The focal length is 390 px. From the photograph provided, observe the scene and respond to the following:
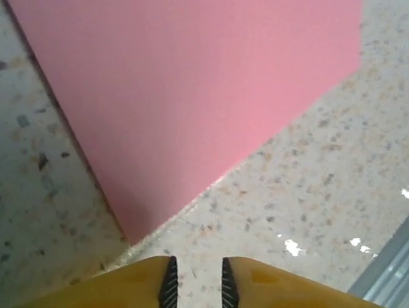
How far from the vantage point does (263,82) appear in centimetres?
10.5

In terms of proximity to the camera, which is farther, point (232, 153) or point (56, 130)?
point (232, 153)

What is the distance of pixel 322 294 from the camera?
72mm

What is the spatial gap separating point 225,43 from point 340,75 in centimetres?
5.6

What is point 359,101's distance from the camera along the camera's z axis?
147 mm

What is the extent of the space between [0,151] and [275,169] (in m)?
0.083

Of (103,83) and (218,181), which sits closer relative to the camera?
(103,83)

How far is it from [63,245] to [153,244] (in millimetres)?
25

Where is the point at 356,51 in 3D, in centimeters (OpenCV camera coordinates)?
(5.2, -3.5, 13.2)

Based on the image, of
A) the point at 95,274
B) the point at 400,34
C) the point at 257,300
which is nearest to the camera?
the point at 257,300

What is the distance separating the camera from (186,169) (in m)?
0.099

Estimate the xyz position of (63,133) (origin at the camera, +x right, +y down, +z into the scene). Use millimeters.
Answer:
(-27, -4, 73)

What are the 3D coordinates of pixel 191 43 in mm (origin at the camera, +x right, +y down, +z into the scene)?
(-3, -24, 84)

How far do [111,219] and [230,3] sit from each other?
0.056 meters

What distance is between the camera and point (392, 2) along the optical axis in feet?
0.444

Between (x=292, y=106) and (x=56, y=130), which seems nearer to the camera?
(x=56, y=130)

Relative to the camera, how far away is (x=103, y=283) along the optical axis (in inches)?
2.97

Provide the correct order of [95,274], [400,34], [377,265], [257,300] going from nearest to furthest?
[257,300] < [95,274] < [400,34] < [377,265]

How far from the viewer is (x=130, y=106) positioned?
81 millimetres

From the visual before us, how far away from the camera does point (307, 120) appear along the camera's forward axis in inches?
5.02

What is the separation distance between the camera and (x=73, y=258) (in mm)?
86

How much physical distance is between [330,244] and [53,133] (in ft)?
0.474

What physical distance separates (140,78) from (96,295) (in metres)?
0.043
